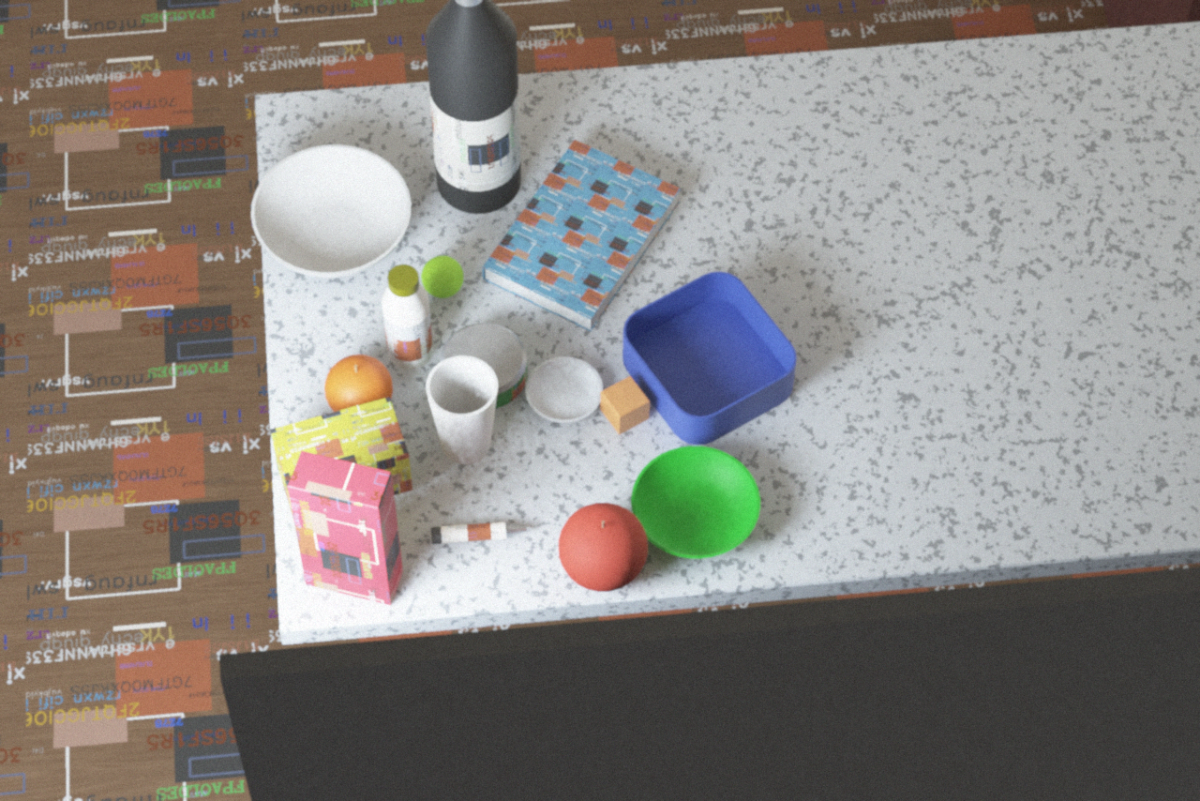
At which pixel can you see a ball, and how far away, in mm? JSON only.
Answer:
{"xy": [442, 277], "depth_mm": 2739}

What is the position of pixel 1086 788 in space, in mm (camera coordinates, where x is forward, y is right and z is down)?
(2362, 417, 332)

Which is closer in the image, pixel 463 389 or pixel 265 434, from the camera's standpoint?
pixel 463 389

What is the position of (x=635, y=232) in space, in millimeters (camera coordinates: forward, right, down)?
(2788, 36, -170)

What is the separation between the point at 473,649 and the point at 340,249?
0.857 m

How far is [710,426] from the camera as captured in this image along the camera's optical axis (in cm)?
265.8

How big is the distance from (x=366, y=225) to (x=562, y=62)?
116.8 cm

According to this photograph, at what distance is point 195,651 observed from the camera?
11.274 ft

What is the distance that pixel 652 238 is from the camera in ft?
9.214

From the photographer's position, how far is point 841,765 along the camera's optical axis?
226.7cm

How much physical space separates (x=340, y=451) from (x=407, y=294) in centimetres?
16.4

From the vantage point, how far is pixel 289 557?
261.7 centimetres

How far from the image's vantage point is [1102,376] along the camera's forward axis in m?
2.728

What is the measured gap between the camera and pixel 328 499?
2.441 meters

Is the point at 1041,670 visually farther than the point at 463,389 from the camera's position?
No

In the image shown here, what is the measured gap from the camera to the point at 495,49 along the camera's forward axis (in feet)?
8.614

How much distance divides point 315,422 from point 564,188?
1.282 ft

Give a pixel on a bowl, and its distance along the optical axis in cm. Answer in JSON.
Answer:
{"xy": [563, 389], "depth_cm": 271.2}

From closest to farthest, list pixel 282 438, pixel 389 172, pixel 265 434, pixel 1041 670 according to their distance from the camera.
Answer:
pixel 1041 670 < pixel 282 438 < pixel 389 172 < pixel 265 434
